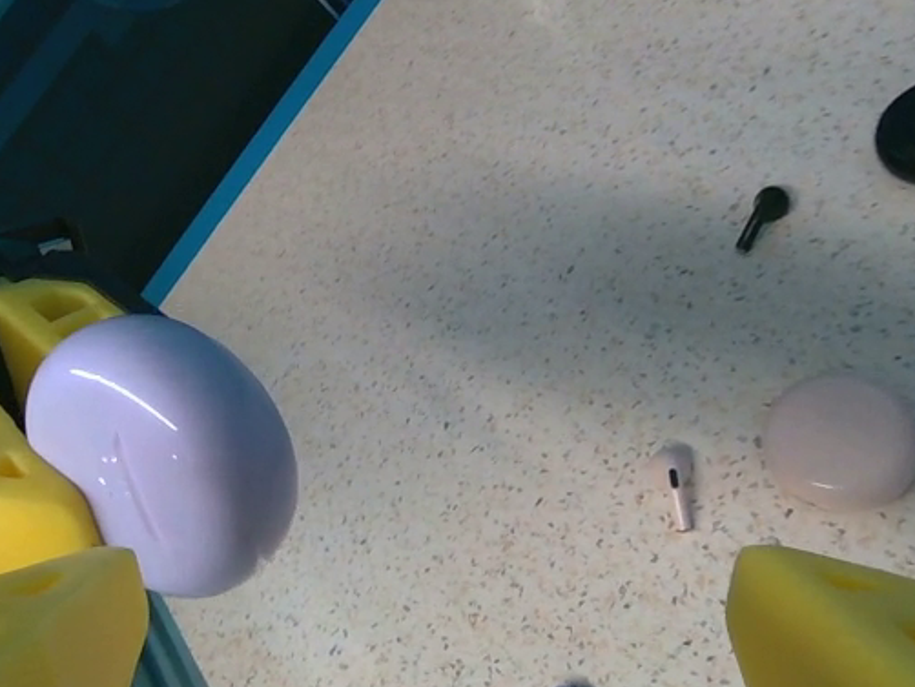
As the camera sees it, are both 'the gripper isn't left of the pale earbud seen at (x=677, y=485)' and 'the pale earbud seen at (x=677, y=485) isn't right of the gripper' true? no
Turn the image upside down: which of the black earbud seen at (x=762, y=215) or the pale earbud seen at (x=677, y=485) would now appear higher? the pale earbud
